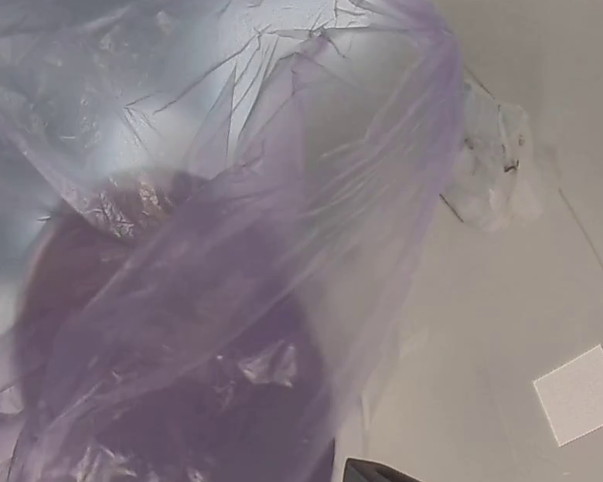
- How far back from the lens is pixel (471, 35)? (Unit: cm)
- 35.4 cm
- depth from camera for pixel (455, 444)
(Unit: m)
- 0.329 m
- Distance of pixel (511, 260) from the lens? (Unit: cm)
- 33.5 cm
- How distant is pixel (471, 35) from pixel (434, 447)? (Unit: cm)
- 36.1 cm
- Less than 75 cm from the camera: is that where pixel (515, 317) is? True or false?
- true
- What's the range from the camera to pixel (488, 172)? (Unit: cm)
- 30.9 cm
